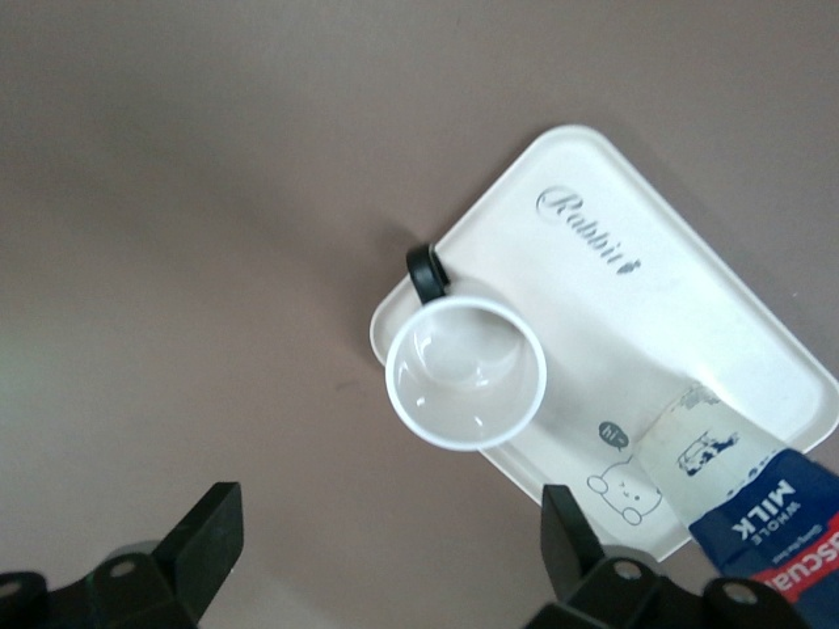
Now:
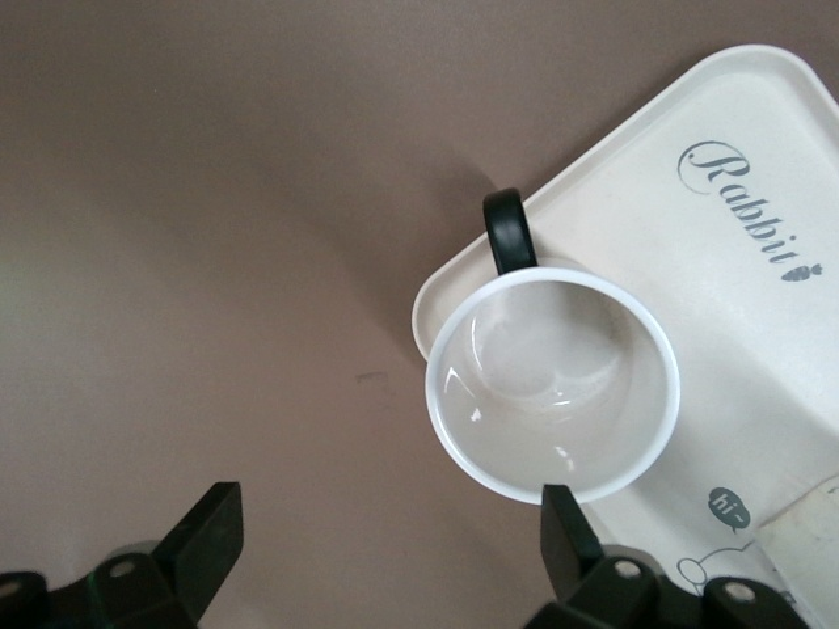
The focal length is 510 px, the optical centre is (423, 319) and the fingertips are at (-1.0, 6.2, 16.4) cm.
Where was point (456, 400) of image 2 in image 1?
[408, 391]
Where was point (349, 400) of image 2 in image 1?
[331, 405]
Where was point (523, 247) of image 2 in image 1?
[435, 284]
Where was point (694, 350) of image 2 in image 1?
[570, 329]
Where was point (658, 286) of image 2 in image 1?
[539, 289]
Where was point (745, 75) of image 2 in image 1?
[568, 143]
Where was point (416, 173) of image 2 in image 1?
[357, 230]
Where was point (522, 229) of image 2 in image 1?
[433, 272]
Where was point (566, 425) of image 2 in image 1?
[491, 396]
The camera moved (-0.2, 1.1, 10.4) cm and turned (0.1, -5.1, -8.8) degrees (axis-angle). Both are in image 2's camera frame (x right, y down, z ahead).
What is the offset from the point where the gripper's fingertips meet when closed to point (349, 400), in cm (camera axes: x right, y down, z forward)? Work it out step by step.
Match in image 1: (331, 405)
Lens distortion: small
Without the rotation = (331, 405) rotated by (-0.1, 5.1, 8.8) degrees = (365, 393)
Shift in x = 365 - 349 = 16 px
Pixels from centre = 365 - 423 = -58 px
Depth = (focal length × move right - pixels from centre × move ahead) / shift = (510 × (-0.2) - (-58) × 10.4) / 16 = (-102 - (-603.2)) / 16 = 501.2 / 16 = 31.3 cm
Right of the camera = (x - centre x) × depth / focal length = (349 - 423) × 31.3 / 510 = -4.5 cm
Down from the camera = (y - centre y) × depth / focal length = (400 - 319) × 31.3 / 510 = 5.0 cm
Offset = (right, down, depth) - fingertips = (-4.5, 5.0, 31.3) - (-1.0, 6.2, 16.4) = (-3.5, -1.2, 14.9) cm
Between the fingers? no
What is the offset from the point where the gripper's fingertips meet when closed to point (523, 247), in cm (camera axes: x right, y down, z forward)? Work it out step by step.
Match in image 1: (435, 284)
Lens distortion: small
Without the rotation = (435, 284) rotated by (-0.1, 5.1, 8.8) degrees = (486, 290)
Shift in y = 290 - 247 = 43 px
Pixels from centre = 290 - 319 = -29 px
Depth = (focal length × move down - pixels from centre × move ahead) / shift = (510 × 1.1 - (-29) × 10.4) / 43 = (561 - (-301.6)) / 43 = 862.6 / 43 = 20.1 cm
Right of the camera = (x - centre x) × depth / focal length = (523 - 423) × 20.1 / 510 = 3.9 cm
Down from the camera = (y - centre y) × depth / focal length = (247 - 319) × 20.1 / 510 = -2.8 cm
Offset = (right, down, depth) - fingertips = (3.9, -2.8, 20.1) - (-1.0, 6.2, 16.4) = (4.9, -9.0, 3.7) cm
Between the fingers? no
